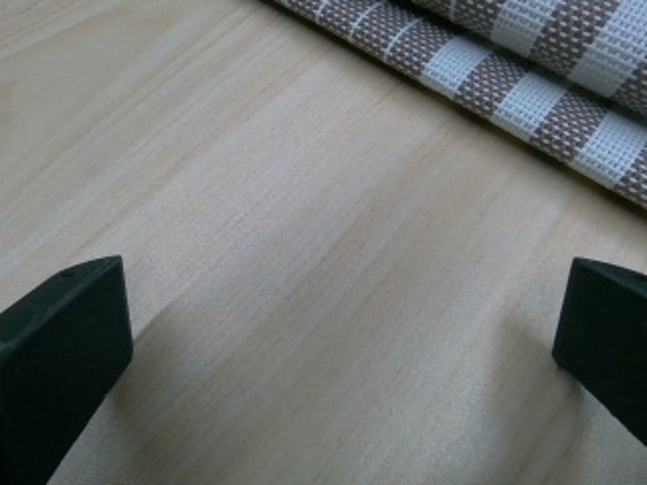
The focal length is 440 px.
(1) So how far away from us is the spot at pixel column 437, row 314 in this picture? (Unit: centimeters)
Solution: 10.4
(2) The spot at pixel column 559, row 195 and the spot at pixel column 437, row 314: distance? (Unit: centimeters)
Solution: 5.0
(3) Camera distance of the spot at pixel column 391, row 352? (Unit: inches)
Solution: 3.9
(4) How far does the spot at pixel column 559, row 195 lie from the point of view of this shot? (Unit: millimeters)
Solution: 120
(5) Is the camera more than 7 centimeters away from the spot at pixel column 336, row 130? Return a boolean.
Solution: true
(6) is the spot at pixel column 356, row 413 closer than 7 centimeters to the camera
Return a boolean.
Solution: false
